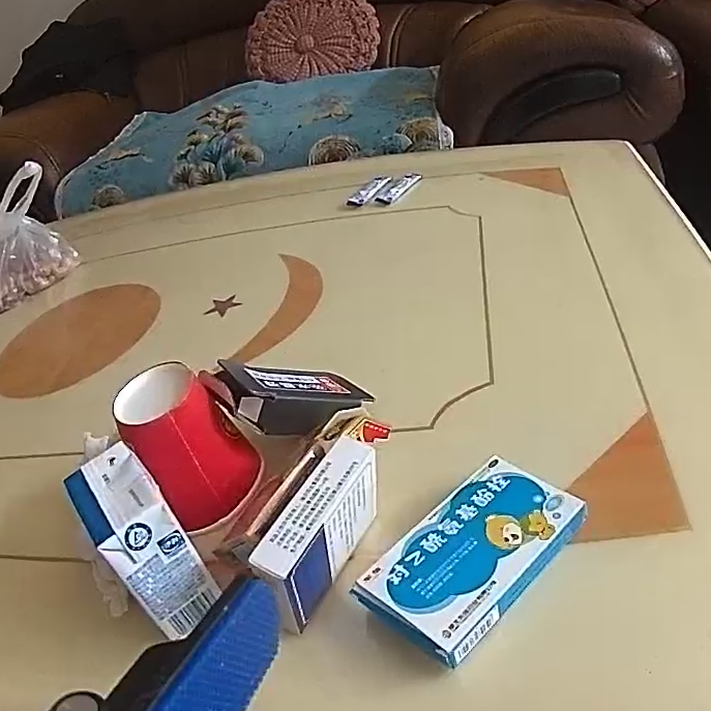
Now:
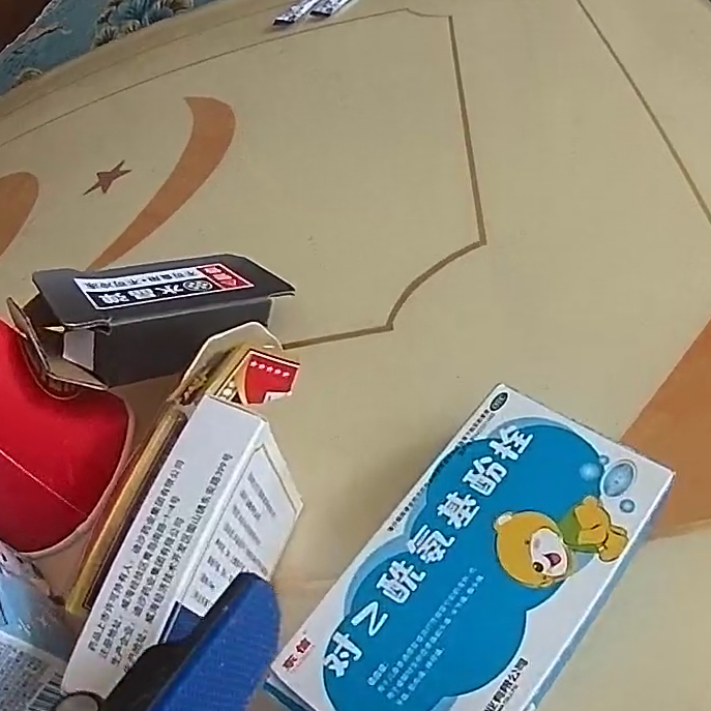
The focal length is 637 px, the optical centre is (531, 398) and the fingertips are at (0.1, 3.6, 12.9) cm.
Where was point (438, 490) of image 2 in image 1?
[456, 502]
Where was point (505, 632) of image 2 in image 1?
[486, 568]
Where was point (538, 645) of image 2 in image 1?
[502, 575]
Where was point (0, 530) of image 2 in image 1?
[177, 509]
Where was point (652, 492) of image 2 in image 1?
[571, 510]
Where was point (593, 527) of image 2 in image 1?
[537, 524]
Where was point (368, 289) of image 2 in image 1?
[418, 404]
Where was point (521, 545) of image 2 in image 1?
[498, 529]
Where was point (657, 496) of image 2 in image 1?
[574, 512]
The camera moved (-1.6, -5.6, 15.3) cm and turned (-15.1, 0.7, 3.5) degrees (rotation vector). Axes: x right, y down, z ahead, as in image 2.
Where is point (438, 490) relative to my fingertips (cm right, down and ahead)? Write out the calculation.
Same point in image 1: (456, 502)
Lens distortion: small
Corrected for the turn = (456, 502) rotated by (15.1, -0.7, -3.5) degrees = (450, 338)
Disparity in y = 338 - 490 = -152 px
Pixels from centre = 338 - 398 = -60 px
Depth = (focal length × move down - pixels from centre × move ahead) / disparity = (637 × (-5.6) - (-60) × 15.3) / (-152) = (-3567.2 - (-918)) / (-152) = -2649.2 / (-152) = 17.4 cm
Right of the camera = (x - centre x) × depth / focal length = (438 - 531) × 17.4 / 637 = -2.5 cm
Down from the camera = (y - centre y) × depth / focal length = (490 - 398) × 17.4 / 637 = 2.5 cm
Offset = (right, down, depth) - fingertips = (-2.5, 2.5, 17.4) - (0.1, 3.6, 12.9) = (-2.6, -1.1, 4.5) cm
Would the fingertips close on that exact spot? no
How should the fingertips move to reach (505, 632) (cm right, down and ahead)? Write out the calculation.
Same point in image 1: (486, 568)
Lens distortion: small
Corrected for the turn = (486, 568) rotated by (15.1, -0.7, -3.5) degrees = (485, 399)
Disparity in y = 399 - 632 = -233 px
Pixels from centre = 399 - 398 = 1 px
Depth = (focal length × move down - pixels from centre × move ahead) / disparity = (637 × (-5.6) - 1 × 15.3) / (-233) = (-3567.2 - 15.3) / (-233) = -3582.5 / (-233) = 15.4 cm
Right of the camera ≈ -0.7 cm
Down from the camera ≈ 6.0 cm
Offset = (right, down, depth) - fingertips = (-0.7, 6.0, 15.4) - (0.1, 3.6, 12.9) = (-0.8, 2.4, 2.5) cm
Would the fingertips close on that exact spot? no
